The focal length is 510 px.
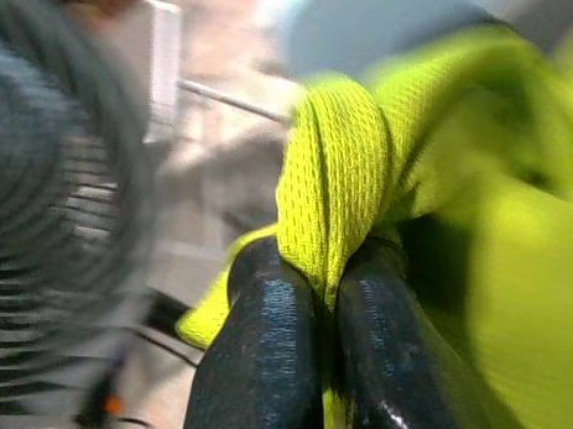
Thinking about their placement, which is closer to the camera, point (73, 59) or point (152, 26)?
point (73, 59)

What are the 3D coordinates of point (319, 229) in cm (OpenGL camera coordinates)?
(0.5, -0.2, -7.6)

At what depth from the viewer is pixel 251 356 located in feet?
0.20

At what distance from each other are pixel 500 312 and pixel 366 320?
0.04m

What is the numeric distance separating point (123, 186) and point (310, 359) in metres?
0.26

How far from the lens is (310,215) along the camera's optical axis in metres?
0.08

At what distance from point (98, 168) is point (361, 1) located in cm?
18.4

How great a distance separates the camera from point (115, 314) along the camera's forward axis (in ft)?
1.02

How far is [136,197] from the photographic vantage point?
0.30 meters

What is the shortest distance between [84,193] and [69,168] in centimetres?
1.7

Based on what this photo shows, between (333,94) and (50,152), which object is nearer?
(333,94)

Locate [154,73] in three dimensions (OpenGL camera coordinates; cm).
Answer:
(-21.1, 22.4, -80.4)

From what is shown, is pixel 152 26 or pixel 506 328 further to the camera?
pixel 152 26

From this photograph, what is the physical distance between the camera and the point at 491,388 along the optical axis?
8.5 centimetres

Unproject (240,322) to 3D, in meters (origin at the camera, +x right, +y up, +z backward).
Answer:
(-0.006, -0.014, -0.067)

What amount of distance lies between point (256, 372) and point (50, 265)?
0.888 feet

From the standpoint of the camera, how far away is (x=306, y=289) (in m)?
0.07

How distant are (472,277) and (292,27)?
253 millimetres

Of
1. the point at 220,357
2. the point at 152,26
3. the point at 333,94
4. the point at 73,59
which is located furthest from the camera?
the point at 152,26

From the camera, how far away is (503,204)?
0.10 metres

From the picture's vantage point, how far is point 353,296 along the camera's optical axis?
0.07 metres

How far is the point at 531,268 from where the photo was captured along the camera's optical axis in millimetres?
95

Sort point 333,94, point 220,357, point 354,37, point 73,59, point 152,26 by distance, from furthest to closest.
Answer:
point 152,26
point 354,37
point 73,59
point 333,94
point 220,357
